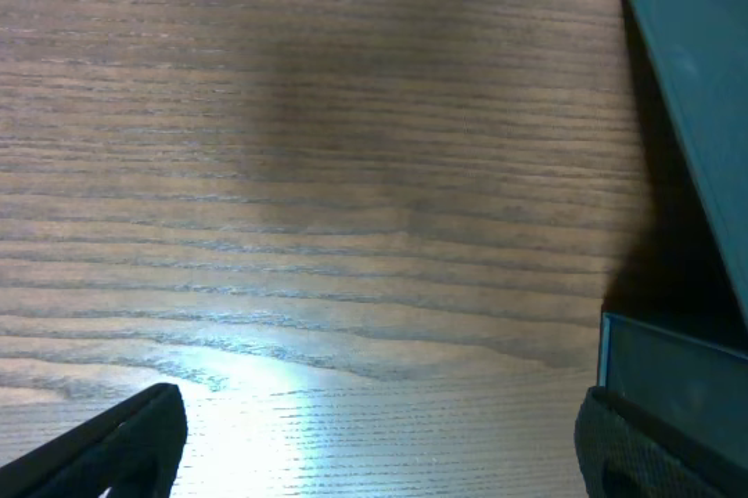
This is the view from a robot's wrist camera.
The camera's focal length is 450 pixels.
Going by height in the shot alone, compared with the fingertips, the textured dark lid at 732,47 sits higher.
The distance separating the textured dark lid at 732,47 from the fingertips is 9.1 inches.
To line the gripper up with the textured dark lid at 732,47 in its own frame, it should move 6.3 inches right and 2.6 inches up.
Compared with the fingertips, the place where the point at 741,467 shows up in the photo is lower.
